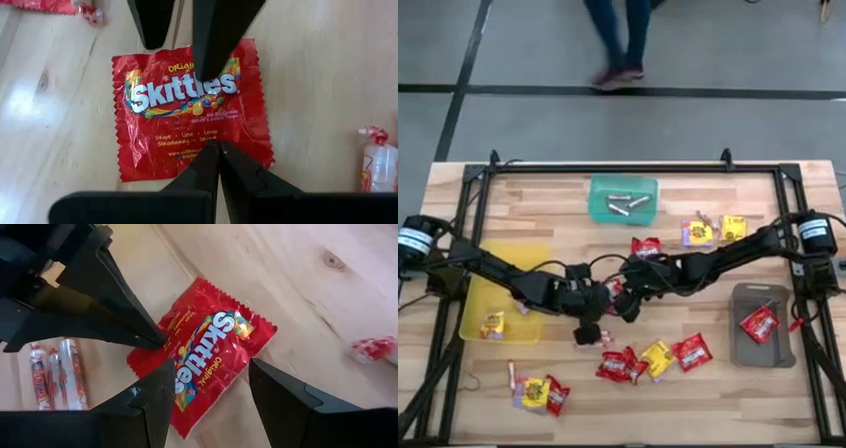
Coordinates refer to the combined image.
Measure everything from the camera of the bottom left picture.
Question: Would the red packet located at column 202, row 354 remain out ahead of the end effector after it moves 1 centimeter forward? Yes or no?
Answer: Yes

